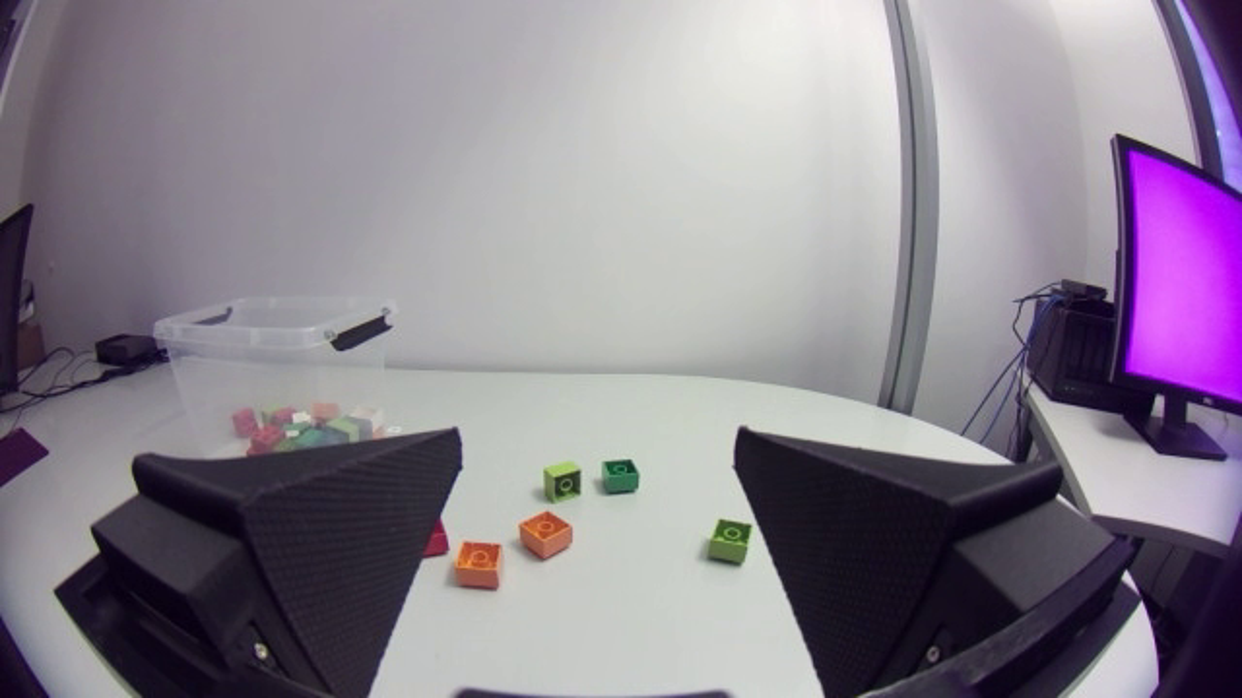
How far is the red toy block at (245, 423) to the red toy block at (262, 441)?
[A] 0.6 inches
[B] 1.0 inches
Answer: [B] 1.0 inches
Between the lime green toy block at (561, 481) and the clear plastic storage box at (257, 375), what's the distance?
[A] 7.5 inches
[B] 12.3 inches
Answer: [B] 12.3 inches
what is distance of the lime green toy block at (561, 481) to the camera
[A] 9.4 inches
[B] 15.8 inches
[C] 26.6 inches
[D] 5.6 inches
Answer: [B] 15.8 inches
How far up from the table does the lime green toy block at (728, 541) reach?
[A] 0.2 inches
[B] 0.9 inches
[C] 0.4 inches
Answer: [B] 0.9 inches
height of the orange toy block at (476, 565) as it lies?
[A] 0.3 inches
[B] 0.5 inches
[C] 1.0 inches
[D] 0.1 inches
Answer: [C] 1.0 inches
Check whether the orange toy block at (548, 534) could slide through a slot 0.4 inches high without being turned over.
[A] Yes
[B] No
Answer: [B] No
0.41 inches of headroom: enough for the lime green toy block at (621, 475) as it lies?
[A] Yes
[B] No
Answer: [B] No
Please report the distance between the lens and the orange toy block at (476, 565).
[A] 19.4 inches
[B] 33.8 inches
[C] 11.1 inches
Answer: [C] 11.1 inches
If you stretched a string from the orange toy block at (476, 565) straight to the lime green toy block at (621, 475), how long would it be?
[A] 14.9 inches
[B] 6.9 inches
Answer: [B] 6.9 inches
